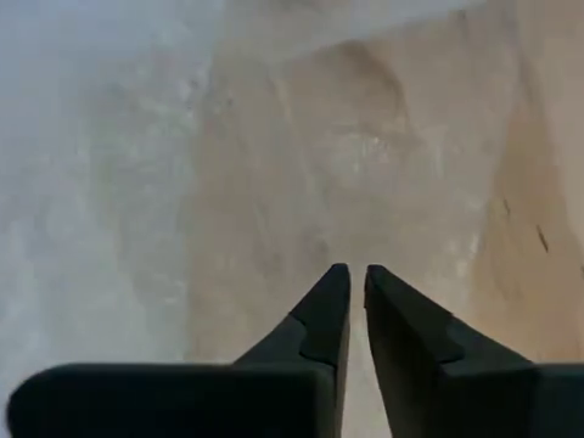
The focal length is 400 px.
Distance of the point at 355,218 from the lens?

14.6 cm.

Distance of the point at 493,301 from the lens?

13.9 cm.

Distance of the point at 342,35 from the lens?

14.5 cm.

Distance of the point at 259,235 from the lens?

15.2 cm.

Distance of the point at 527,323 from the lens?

13.8 cm.

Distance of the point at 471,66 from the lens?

13.8 cm.

